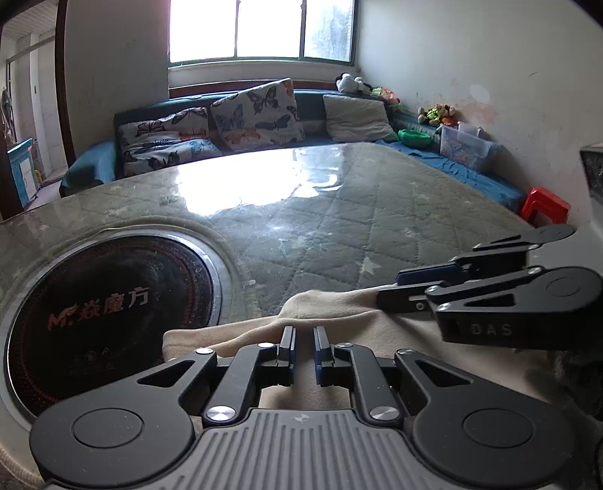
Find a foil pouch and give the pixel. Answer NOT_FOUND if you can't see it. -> NOT_FOUND
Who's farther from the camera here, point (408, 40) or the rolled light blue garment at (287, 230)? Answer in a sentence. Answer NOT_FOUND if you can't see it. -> NOT_FOUND
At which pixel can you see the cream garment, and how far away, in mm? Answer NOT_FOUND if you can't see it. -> (339, 320), 179 mm
